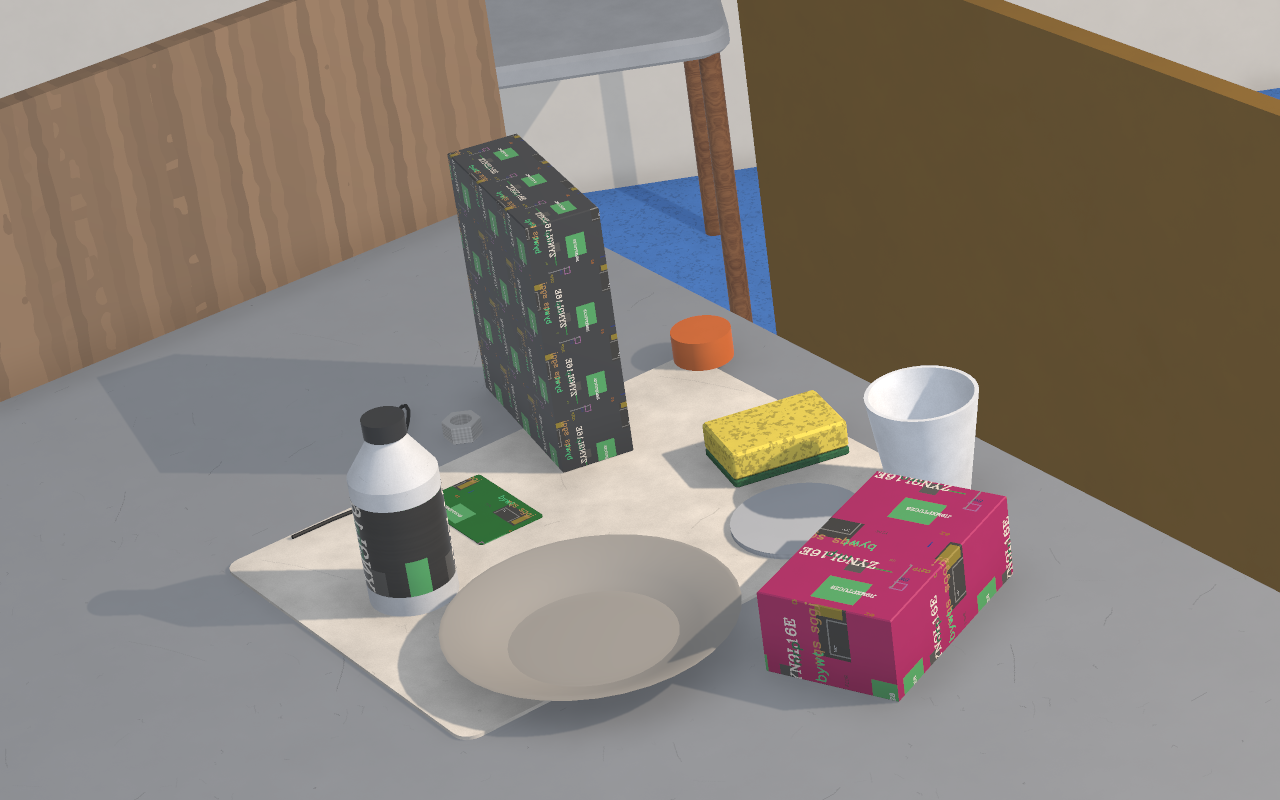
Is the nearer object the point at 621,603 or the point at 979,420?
the point at 621,603

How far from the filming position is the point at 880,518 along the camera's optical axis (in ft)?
7.28

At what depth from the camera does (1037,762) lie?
2.06m

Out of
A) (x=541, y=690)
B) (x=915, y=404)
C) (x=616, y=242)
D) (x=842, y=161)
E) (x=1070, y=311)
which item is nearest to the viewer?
(x=541, y=690)

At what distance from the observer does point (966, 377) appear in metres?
2.33

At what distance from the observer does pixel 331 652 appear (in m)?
2.27

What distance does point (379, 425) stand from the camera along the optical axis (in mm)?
2248

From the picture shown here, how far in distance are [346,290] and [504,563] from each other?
521mm

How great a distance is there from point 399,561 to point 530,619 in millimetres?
97

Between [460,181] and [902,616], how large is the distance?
542 mm

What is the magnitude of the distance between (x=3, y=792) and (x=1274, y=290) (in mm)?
1007

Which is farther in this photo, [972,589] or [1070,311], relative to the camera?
[1070,311]

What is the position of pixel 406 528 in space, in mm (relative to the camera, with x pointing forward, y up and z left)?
(2264, -86, 156)

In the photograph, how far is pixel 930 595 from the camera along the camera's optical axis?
215.0cm

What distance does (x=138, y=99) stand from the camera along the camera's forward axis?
2.64 meters

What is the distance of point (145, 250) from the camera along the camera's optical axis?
8.825 ft

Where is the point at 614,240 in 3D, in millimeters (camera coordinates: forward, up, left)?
(4801, 226, 36)
